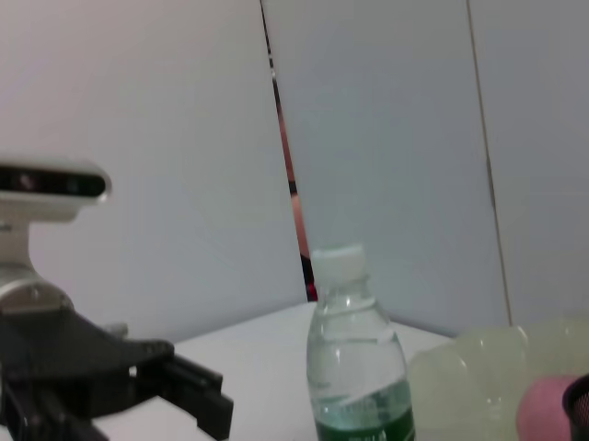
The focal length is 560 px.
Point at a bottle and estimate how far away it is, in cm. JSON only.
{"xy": [356, 369], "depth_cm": 31.1}
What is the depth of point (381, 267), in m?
0.756
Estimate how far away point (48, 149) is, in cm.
73.3
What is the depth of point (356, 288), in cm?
31.8
